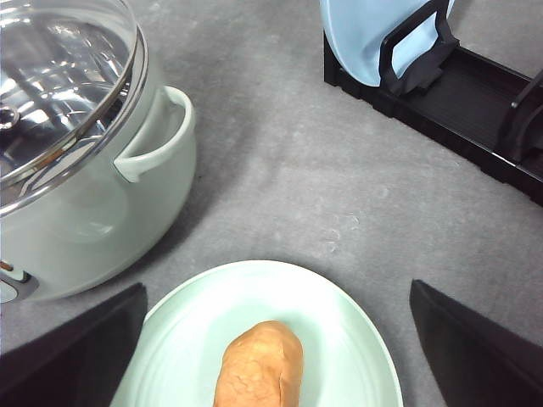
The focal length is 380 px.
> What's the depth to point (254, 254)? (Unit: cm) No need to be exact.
34 centimeters
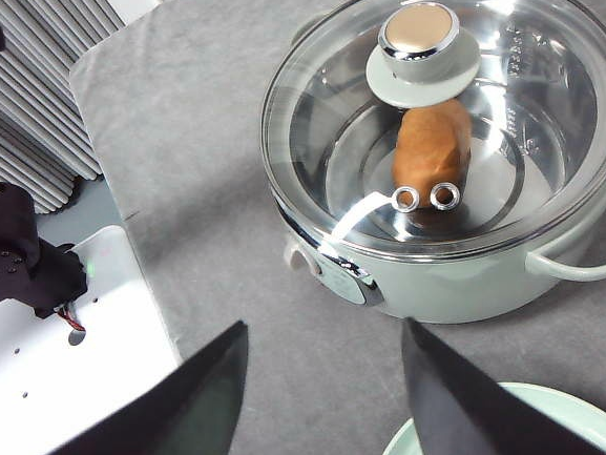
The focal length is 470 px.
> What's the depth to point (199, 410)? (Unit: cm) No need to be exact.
9 centimeters
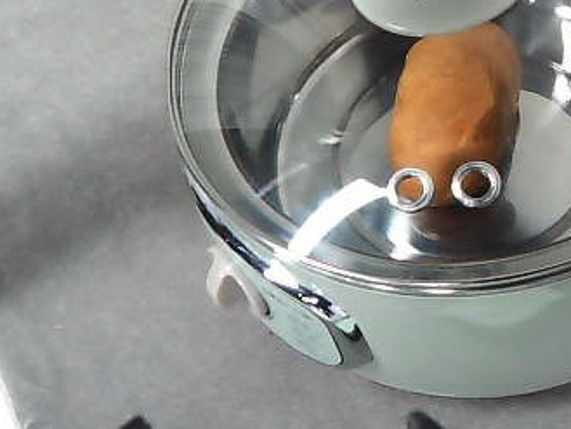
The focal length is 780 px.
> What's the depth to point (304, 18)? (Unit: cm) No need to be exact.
41 centimeters
